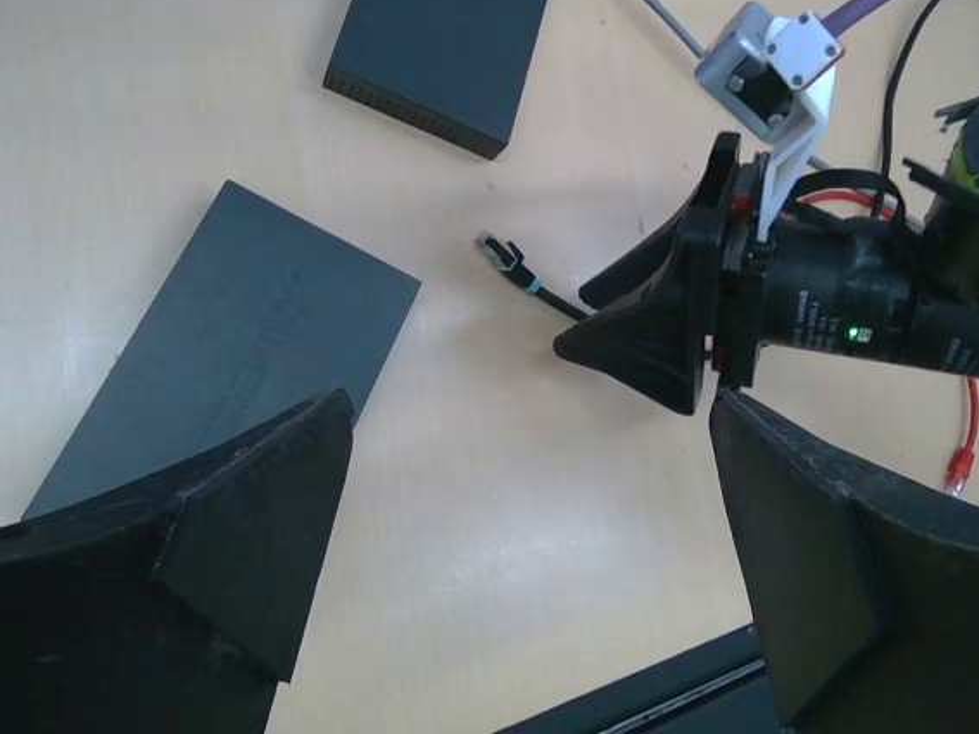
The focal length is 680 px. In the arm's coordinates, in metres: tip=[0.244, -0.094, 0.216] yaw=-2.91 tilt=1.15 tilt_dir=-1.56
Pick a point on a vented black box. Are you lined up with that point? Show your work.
Vented black box: pixel (442, 21)
Spot straight below the gripper: (363, 440)
Gap right in the picture: about 0.024 m
Gap up in the picture: about 0.218 m
Picture right, in the arm's axes = (cos(yaw), sin(yaw)) = (cos(-2.91), sin(-2.91)) = (-0.973, -0.230)
Picture up, in the arm's axes = (-sin(yaw), cos(yaw)) = (0.230, -0.973)
Move = gap right * picture right + gap up * picture up = 0.024 * (-0.973, -0.230) + 0.218 * (0.230, -0.973) = (0.027, -0.218) m
New position = tip + move = (0.244, -0.094) + (0.027, -0.218) = (0.271, -0.312) m
Length of the move = sqrt(0.027^2 + (-0.218)^2) = 0.220 m
Lined up (within 0.02 m)? 0.220 >= 0.02, so no
